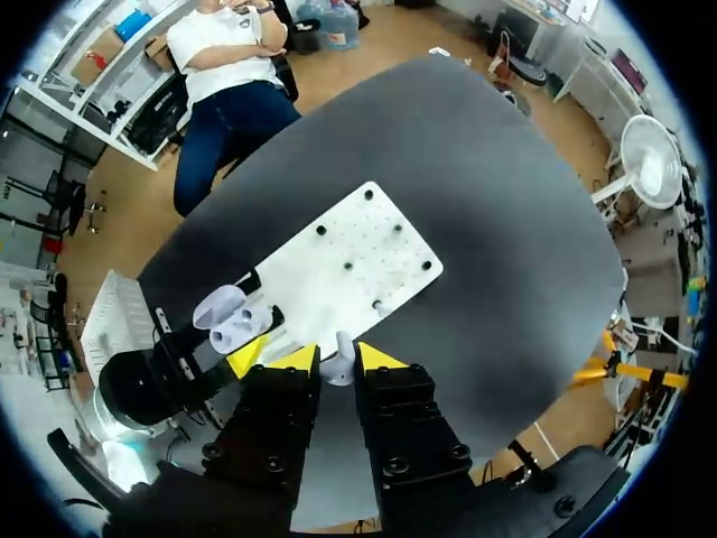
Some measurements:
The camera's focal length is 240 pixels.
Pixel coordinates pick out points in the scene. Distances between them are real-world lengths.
* **straight-line distance the point at 157,295 to the point at 299,256:** 12.6 inches.
* **farther object (the point at 406,279 | the point at 183,268):** The point at 183,268.
* **the point at 314,311 ↔ the point at 406,279 distance:** 5.0 inches.
* **the point at 299,256 distance to camera:** 12.5 inches.
